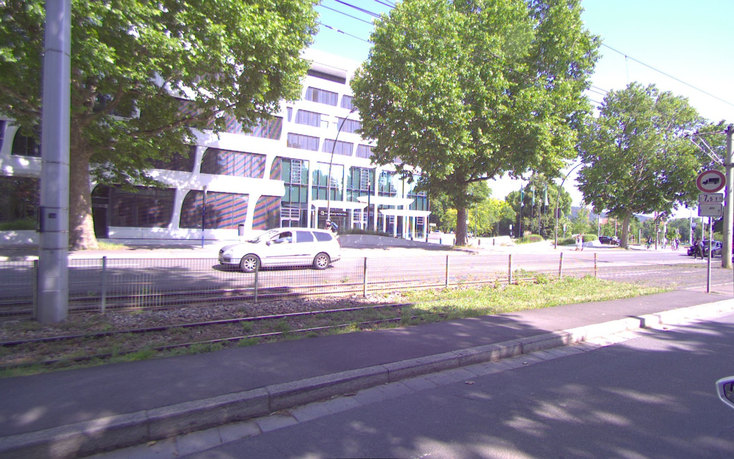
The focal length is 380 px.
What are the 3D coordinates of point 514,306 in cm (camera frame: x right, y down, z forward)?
(283, 141, 737)

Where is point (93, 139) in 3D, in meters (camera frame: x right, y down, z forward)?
(-14.43, -4.64, 19.68)

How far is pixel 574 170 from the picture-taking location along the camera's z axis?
44927mm

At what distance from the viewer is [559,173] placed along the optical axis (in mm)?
29104

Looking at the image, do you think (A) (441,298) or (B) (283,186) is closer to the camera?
(A) (441,298)

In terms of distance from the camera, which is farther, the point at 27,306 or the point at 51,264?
the point at 27,306

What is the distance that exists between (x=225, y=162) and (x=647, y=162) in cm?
4579

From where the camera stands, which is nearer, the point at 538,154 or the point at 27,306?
the point at 27,306

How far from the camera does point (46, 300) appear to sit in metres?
5.64

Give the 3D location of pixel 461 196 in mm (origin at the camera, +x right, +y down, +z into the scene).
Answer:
(7556, -2840, 31093)

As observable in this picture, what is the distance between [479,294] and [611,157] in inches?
1672

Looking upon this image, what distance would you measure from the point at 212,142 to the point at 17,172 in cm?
1302

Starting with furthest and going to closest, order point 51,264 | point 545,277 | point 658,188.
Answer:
1. point 658,188
2. point 545,277
3. point 51,264

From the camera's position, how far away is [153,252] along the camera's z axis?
17587mm

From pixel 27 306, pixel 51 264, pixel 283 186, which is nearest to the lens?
pixel 51 264

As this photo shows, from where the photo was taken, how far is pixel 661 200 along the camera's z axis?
41.7 metres

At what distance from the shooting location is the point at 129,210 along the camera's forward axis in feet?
94.9

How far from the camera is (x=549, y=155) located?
2464 cm

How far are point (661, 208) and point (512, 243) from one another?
72.8 ft

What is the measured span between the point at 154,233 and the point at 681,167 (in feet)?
164

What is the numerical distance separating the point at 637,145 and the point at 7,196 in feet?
172

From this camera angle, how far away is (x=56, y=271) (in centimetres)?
574

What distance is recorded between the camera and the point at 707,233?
78.7 meters
